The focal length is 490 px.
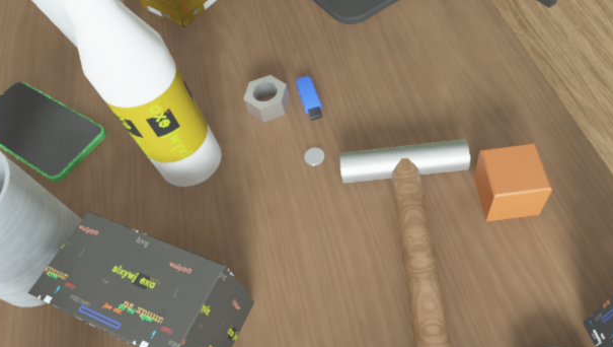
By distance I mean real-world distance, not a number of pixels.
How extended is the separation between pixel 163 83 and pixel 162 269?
13.6cm

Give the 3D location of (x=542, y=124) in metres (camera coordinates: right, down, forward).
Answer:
(0.219, -0.046, 0.444)

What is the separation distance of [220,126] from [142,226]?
12.3cm

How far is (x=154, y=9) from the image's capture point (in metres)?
0.607

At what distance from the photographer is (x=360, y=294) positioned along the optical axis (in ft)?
1.270

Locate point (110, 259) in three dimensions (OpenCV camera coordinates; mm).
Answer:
(-133, 59, 348)

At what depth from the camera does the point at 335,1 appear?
563mm

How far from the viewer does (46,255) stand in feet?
1.296

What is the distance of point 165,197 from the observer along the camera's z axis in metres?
0.467

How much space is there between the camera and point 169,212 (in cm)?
45.7

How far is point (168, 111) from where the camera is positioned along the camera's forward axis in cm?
39.1

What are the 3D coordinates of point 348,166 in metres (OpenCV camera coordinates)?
(0.036, -0.006, 0.424)

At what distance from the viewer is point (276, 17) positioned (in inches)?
22.77

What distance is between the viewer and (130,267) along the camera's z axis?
342mm
